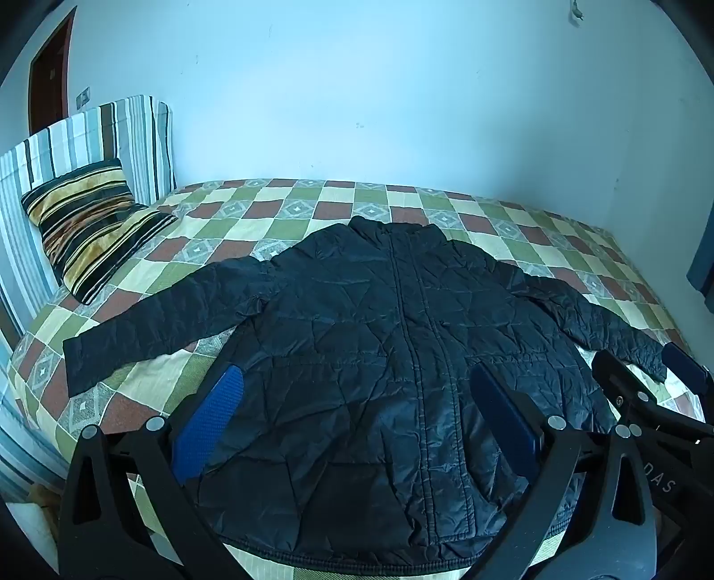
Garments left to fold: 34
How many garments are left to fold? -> 34 garments
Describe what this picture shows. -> A black quilted jacket is spread out flat on a bed with a patchwork-patterned cover, with dark gripper jaws with blue pads in the foreground and a pale blue wall behind.
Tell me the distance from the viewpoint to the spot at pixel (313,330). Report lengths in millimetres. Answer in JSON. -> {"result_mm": 363}
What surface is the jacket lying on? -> It is lying on a bed covered with a checkered green, brown and cream spread.
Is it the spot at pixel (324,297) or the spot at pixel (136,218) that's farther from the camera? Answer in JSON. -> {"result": "spot at pixel (136,218)"}
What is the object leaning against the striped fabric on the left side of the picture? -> It is a pillow with dark, yellow and brown stripes.
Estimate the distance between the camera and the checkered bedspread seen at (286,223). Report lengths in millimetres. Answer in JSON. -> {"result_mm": 658}
